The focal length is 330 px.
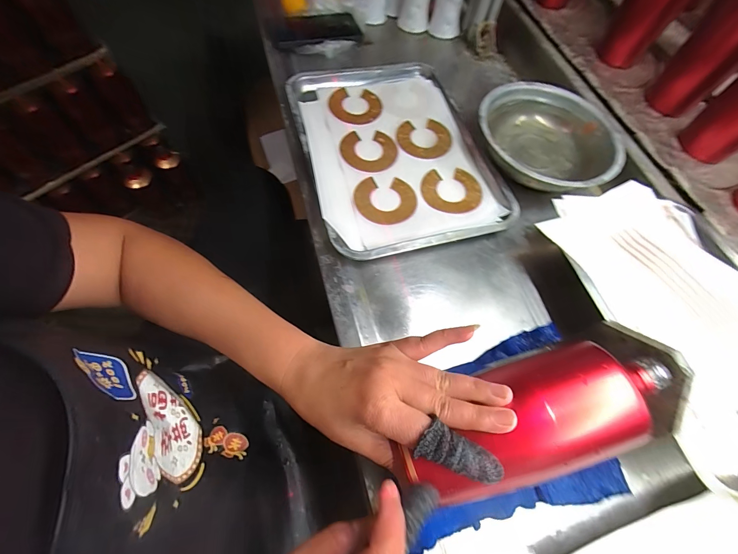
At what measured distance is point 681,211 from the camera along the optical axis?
0.413 metres

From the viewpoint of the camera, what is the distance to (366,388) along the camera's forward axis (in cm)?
22.3

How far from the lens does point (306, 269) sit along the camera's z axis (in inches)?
57.35

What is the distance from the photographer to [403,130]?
504mm

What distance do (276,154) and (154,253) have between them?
41.05 inches

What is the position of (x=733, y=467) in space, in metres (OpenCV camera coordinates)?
(0.321, 0.168, 0.289)

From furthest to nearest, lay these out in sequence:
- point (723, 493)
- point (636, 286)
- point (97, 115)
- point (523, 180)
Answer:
1. point (97, 115)
2. point (523, 180)
3. point (636, 286)
4. point (723, 493)

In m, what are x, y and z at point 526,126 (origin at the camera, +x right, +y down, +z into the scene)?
(0.244, -0.233, 0.509)

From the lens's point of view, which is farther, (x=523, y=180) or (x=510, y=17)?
(x=510, y=17)

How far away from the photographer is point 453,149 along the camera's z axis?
0.492 meters

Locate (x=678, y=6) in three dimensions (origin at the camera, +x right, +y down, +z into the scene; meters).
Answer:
(0.483, -0.423, 0.513)

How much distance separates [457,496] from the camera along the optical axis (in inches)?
9.26

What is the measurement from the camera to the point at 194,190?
3.885 feet

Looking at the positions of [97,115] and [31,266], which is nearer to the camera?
[31,266]

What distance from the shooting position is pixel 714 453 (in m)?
0.296

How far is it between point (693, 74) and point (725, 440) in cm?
52.2

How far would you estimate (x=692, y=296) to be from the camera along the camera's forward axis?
0.371 meters

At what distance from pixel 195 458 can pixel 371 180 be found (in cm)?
37.4

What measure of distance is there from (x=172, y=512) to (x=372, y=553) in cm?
14.0

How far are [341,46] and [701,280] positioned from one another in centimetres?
65.0

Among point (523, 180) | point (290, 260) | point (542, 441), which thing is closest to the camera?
point (542, 441)

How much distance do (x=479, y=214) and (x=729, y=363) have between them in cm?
30.4
